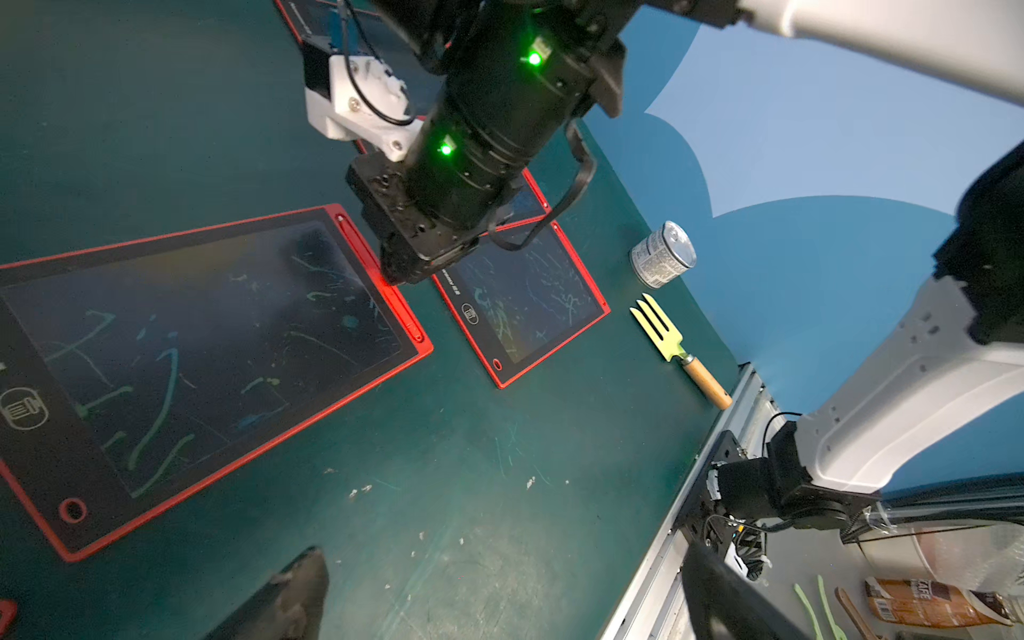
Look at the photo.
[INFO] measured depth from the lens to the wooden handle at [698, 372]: 49.7 centimeters
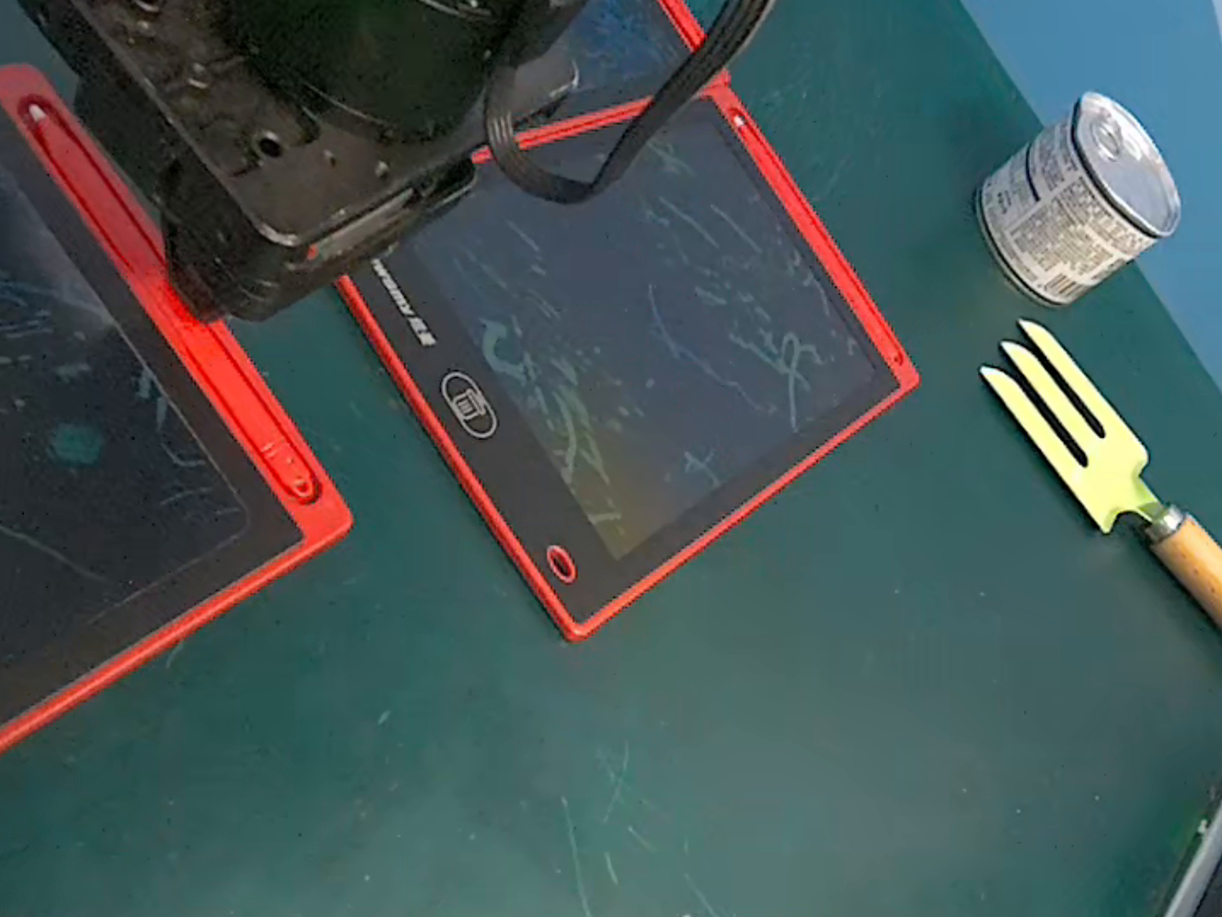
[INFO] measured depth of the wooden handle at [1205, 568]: 50.8 centimeters
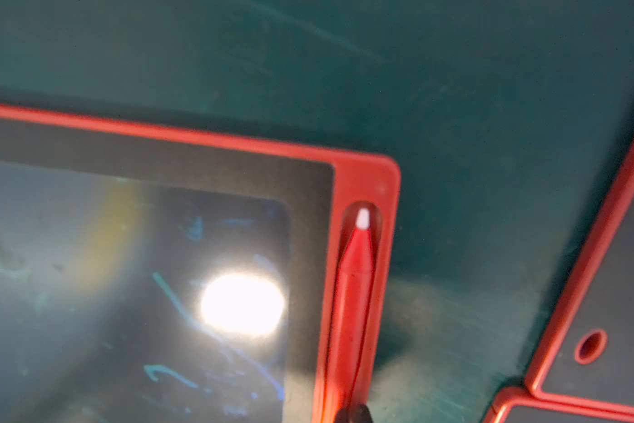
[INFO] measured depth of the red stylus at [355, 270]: 7.5 centimeters
